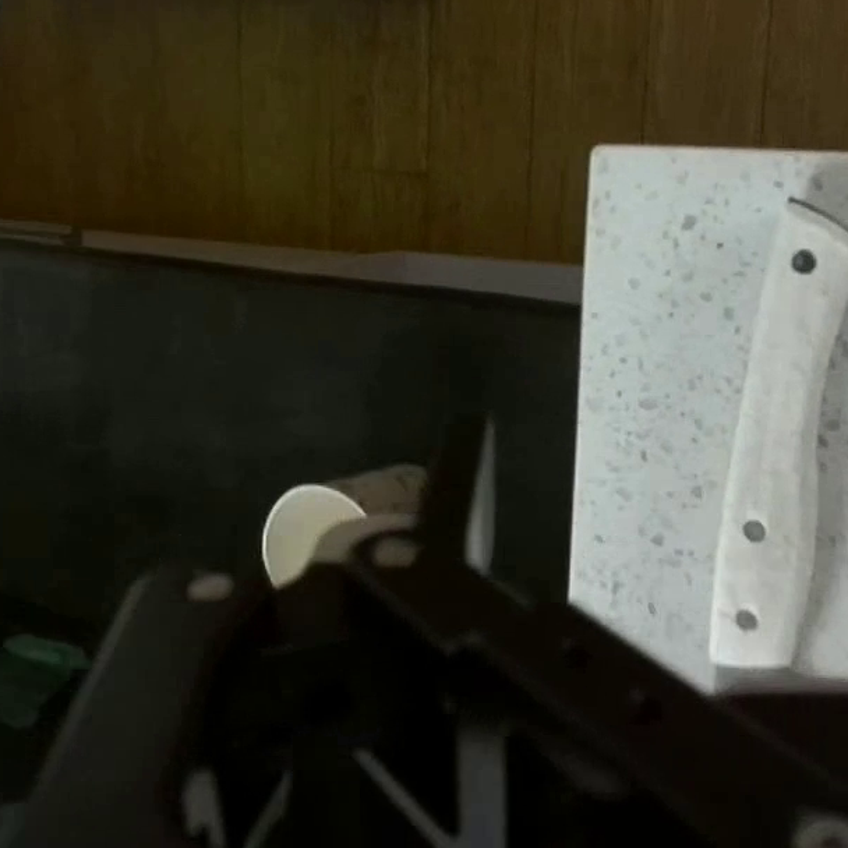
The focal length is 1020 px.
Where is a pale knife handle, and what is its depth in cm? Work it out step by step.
Location: (767, 497)
Edge pixels: (745, 666), (820, 214)
Size in pixels = √((820 − 745)² + (666 − 214)²) = 458 px
Physical size ≈ 12.1 cm
Distance = focal length × physical size / size in pixels = 1020 × 12.1 / 458 = 26.9 cm
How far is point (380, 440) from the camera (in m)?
0.738
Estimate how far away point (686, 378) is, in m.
0.264
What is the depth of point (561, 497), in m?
0.699
